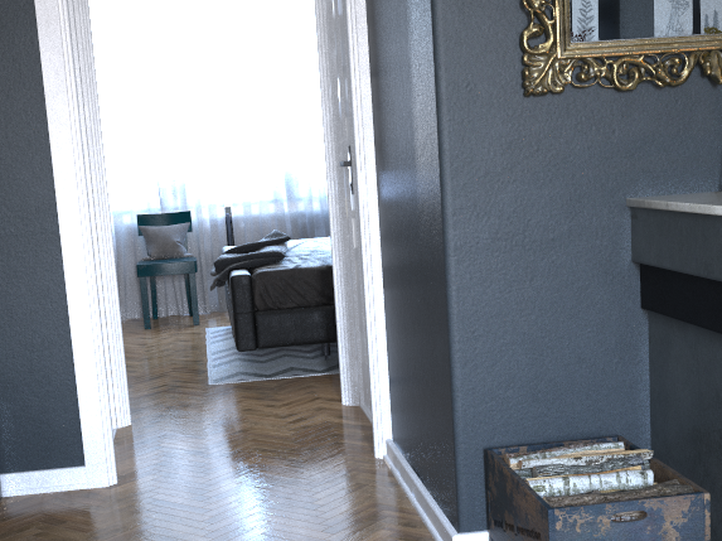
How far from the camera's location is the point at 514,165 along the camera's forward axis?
3.01m

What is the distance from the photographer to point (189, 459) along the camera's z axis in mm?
4339

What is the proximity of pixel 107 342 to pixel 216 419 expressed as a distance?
60 centimetres

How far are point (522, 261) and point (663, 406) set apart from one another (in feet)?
1.80

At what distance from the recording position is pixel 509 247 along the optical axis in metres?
3.03

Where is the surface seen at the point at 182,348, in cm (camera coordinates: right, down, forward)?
(-113, 49, 701)

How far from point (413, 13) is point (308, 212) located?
5.44m

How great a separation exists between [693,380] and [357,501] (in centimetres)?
130

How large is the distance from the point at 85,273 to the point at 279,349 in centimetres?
284

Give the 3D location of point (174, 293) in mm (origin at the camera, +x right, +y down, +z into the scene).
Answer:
(-1434, 175, 8559)

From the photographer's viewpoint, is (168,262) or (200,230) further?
(200,230)

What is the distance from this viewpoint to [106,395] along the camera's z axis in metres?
4.03

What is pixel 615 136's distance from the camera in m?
3.04

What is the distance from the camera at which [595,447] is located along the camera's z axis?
9.36 ft

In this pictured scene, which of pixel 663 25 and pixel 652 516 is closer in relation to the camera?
pixel 652 516

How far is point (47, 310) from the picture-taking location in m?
3.98

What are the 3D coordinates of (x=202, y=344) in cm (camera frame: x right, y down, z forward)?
(-102, 48, 711)

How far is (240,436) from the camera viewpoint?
4.65 metres

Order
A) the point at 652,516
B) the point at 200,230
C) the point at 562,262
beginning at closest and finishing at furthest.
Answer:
the point at 652,516 < the point at 562,262 < the point at 200,230

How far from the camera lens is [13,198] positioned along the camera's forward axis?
12.9 ft

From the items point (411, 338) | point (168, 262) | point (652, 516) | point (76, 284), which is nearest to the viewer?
point (652, 516)

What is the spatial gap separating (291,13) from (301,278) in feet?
10.4

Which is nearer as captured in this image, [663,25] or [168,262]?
[663,25]
